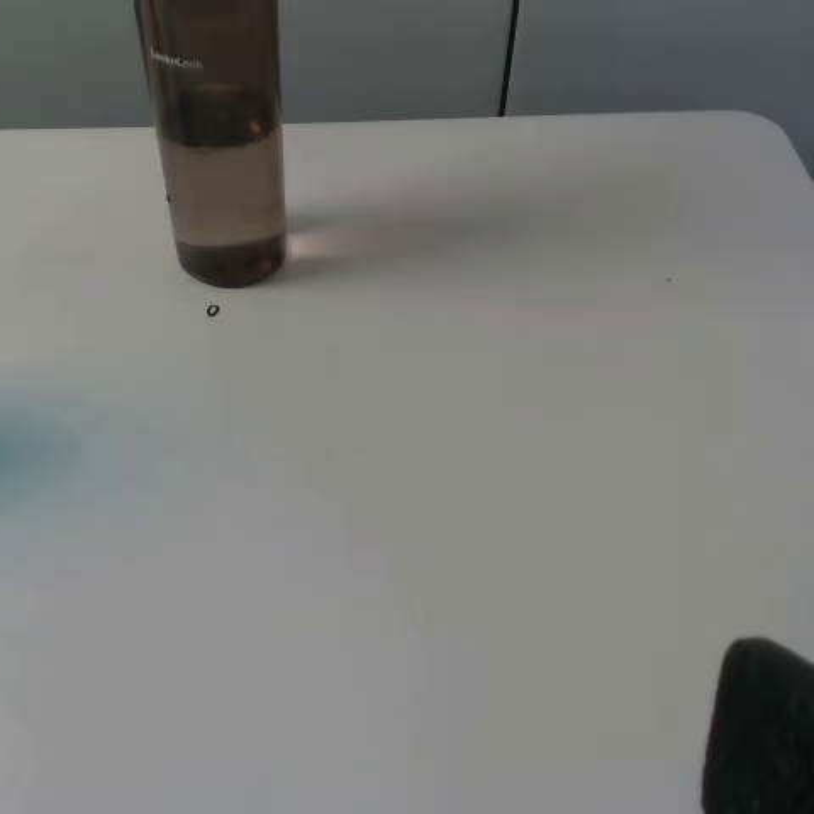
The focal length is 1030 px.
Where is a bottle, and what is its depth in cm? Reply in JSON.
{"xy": [209, 50], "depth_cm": 42.3}
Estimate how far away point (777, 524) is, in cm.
39.9
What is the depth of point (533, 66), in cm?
70.8
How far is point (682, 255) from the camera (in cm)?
52.1
